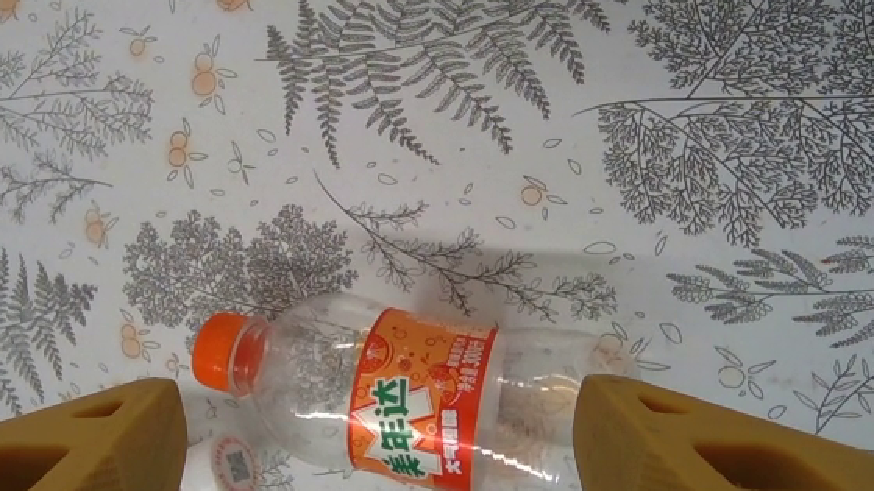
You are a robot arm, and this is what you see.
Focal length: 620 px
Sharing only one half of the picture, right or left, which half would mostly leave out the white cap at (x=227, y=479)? right
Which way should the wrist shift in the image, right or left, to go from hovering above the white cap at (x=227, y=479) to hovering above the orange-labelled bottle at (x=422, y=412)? right
